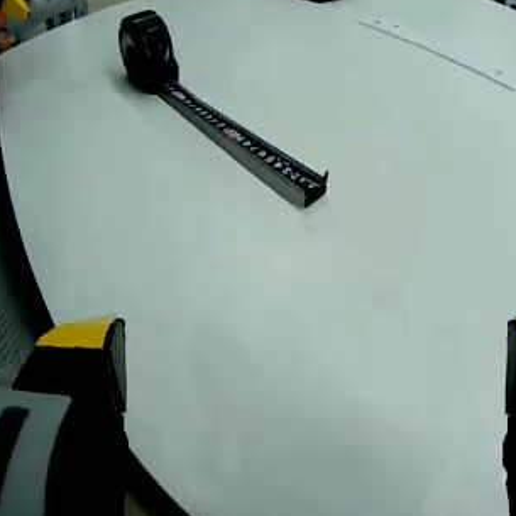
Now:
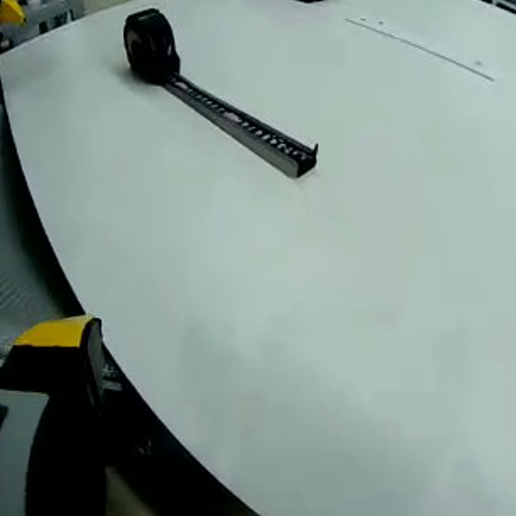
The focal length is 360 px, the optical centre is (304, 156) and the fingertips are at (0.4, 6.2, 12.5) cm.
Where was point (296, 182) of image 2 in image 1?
[303, 213]
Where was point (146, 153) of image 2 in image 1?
[137, 172]
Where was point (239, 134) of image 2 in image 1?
[241, 155]
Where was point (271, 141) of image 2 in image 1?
[276, 164]
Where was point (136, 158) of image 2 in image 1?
[126, 177]
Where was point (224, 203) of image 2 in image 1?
[221, 235]
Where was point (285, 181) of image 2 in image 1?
[291, 212]
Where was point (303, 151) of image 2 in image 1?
[311, 178]
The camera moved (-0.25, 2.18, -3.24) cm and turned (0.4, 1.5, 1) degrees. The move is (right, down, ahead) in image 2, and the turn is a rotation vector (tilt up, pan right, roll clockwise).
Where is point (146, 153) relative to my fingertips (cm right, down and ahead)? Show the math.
Match in image 1: (137, 172)
Lens distortion: too large to triangulate
Estimated depth: about 32.8 cm
Right of the camera: about -15.5 cm
Down from the camera: about -0.4 cm
From the fingertips = (right, down, depth) - fingertips = (-15.5, -0.4, 32.8) - (0.4, 6.2, 12.5) = (-15.9, -6.6, 20.3) cm
Between the fingers? no
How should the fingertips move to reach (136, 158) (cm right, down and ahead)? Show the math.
Match in image 1: (126, 177)
Lens distortion: too large to triangulate
Estimated depth: about 32.2 cm
Right of the camera: about -16.3 cm
Down from the camera: about 0.1 cm
From the fingertips = (right, down, depth) - fingertips = (-16.3, 0.1, 32.2) - (0.4, 6.2, 12.5) = (-16.7, -6.1, 19.7) cm
Between the fingers? no
